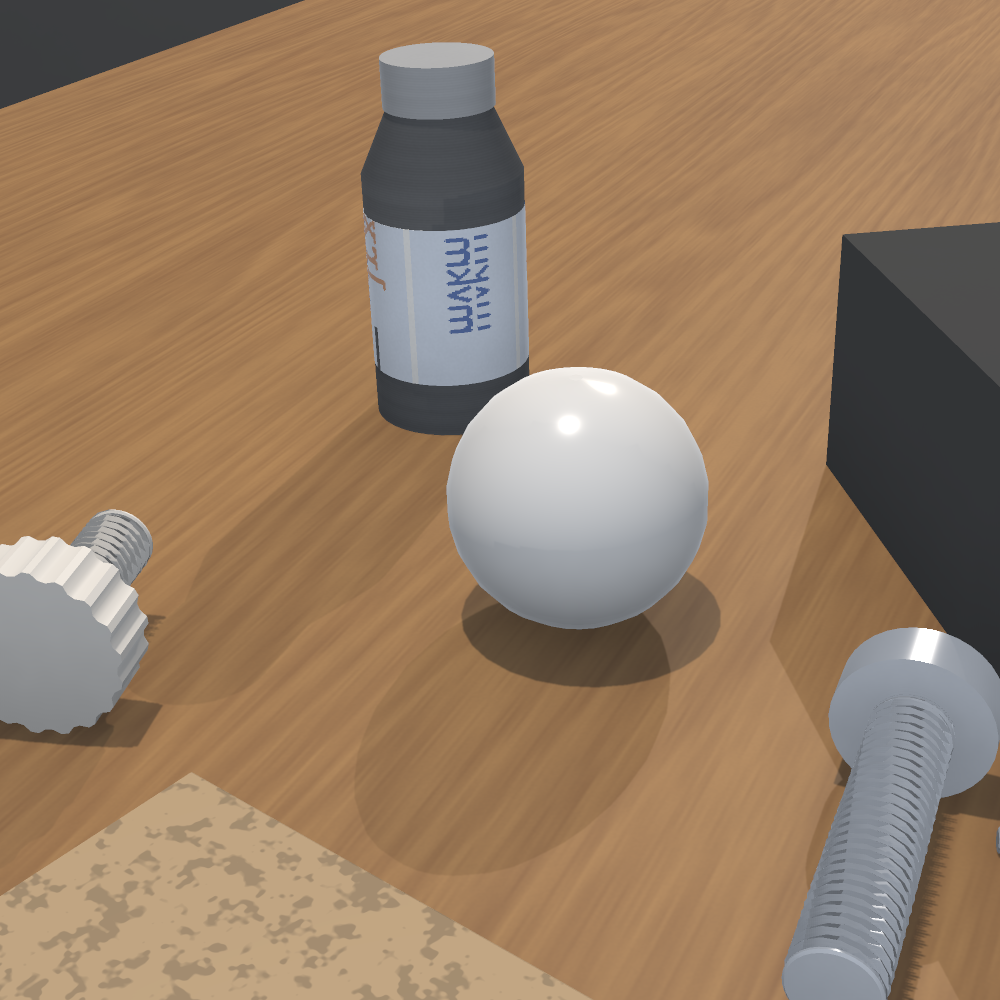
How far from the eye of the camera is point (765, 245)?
570 mm

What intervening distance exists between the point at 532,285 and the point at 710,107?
0.24 metres

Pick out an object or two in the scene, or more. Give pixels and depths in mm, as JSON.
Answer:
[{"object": "bottle", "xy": [444, 240], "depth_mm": 414}, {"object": "bolt", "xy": [889, 802], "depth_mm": 262}]

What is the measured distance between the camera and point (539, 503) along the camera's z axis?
318mm

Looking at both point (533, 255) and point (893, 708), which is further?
point (533, 255)

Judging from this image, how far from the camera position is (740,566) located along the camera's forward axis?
0.37 meters

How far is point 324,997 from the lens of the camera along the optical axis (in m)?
0.23

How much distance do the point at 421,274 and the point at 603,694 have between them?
141mm

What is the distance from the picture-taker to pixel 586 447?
1.044 ft

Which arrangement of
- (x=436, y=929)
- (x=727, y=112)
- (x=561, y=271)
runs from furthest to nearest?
1. (x=727, y=112)
2. (x=561, y=271)
3. (x=436, y=929)

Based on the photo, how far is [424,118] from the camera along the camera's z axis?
40.6cm

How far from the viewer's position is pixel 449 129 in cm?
40.7

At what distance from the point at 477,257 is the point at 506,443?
10.8cm

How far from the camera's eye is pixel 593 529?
1.041 feet

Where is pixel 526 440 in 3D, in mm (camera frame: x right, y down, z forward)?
(5, -12, 322)

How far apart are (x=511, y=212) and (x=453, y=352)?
0.04 m

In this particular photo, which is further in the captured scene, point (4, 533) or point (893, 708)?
point (4, 533)

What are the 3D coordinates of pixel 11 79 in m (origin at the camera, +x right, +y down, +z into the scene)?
(-0.843, -0.726, 2.742)
